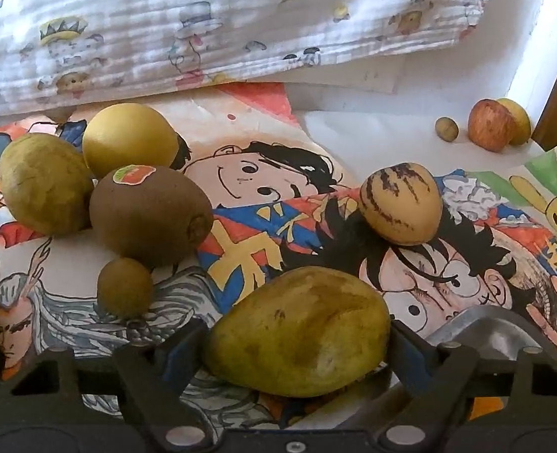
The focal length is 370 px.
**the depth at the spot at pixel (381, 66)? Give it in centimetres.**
about 36.9 cm

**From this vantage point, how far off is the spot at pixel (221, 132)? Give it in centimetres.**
about 31.0 cm

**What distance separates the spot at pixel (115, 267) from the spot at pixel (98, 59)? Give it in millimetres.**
about 180 mm

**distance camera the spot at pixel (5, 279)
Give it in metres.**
about 0.161 m

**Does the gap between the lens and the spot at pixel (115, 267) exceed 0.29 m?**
no

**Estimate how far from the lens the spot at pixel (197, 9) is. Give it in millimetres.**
about 244 mm

